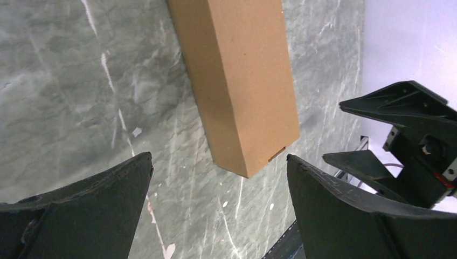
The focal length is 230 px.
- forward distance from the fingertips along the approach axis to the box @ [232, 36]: 9.0 cm
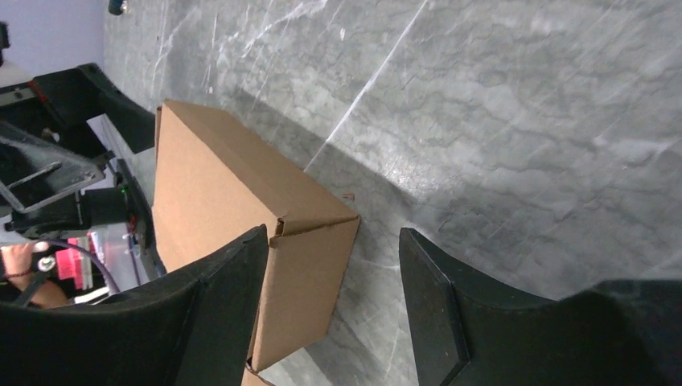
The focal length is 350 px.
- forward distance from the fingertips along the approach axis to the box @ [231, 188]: 3.8 cm
